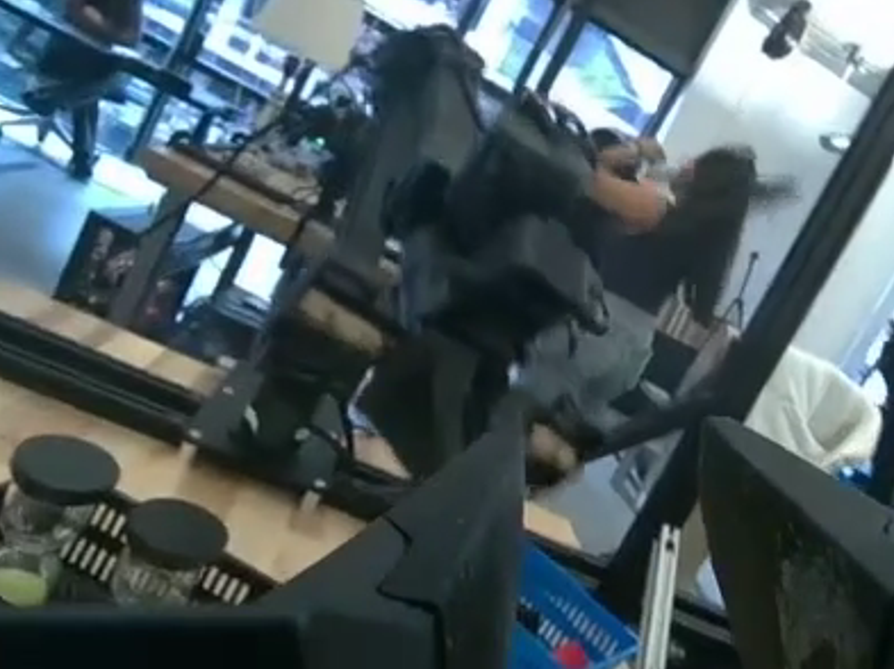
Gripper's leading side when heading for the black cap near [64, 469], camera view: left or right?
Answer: Left
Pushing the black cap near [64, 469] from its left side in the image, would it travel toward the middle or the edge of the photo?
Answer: The middle
